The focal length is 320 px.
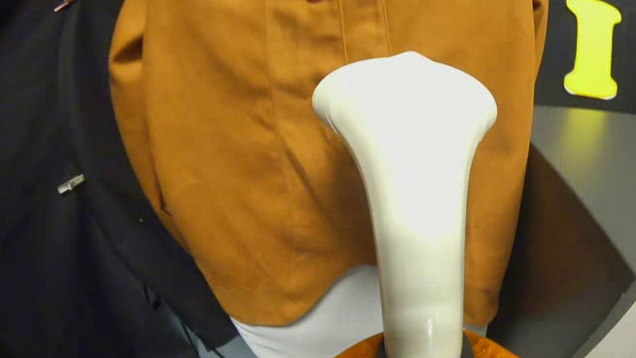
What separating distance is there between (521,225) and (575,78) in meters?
0.579

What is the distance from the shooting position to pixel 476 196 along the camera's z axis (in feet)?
0.774

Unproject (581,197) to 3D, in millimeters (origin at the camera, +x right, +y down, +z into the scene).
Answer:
(148, 10, 136)

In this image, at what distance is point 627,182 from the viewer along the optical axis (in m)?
0.136

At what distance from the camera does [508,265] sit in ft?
0.886

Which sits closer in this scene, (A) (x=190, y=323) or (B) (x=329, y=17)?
(B) (x=329, y=17)

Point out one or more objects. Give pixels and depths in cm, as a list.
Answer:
- white garment steamer (410,208): 11.2 cm

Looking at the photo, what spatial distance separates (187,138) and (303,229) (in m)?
0.145

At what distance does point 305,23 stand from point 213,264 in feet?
0.898

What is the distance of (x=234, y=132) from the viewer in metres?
0.273

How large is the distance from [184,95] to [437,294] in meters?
0.266

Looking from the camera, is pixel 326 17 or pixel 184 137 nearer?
pixel 326 17

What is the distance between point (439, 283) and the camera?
105 mm

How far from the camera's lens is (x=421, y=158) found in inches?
4.58

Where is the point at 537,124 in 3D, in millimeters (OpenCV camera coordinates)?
(212, -69, 259)

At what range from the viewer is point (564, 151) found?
0.194m

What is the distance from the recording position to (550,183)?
0.584ft

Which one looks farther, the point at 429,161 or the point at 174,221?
the point at 174,221
